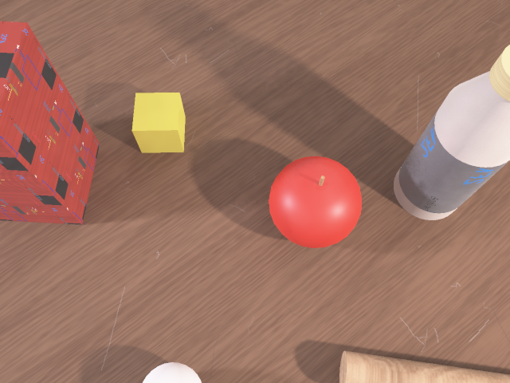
Question: Please tell me the depth of the spot at (x=9, y=76) as seen from the camera. (in centimeters)
Answer: roughly 24.2cm

Question: Could you figure out which of the cube located at (x=158, y=122) and the spot at (x=6, y=42) is farther away?
Answer: the cube located at (x=158, y=122)

Question: Can you measure the cube located at (x=158, y=122) to the spot at (x=407, y=193)? (in centimeters)
Answer: roughly 19.4cm

